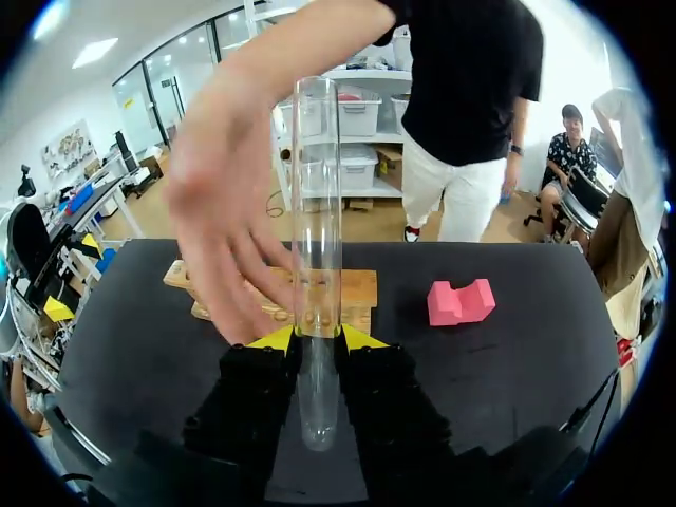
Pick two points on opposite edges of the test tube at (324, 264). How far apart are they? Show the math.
Physical size ≈ 2.0 cm
Edge pixels: (295, 264), (341, 264)
Size in the image = 341 - 295 = 46 px
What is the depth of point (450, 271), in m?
0.288
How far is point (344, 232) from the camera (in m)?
1.473
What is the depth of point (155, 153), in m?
2.675
